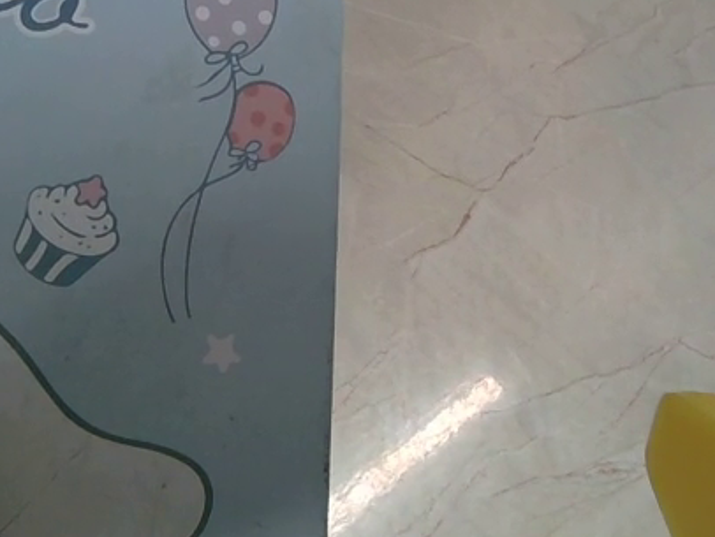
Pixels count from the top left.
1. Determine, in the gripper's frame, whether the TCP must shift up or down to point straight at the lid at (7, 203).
up
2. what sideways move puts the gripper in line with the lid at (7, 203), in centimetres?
4.2 cm to the left
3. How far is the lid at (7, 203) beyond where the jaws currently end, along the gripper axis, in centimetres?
1.9 cm
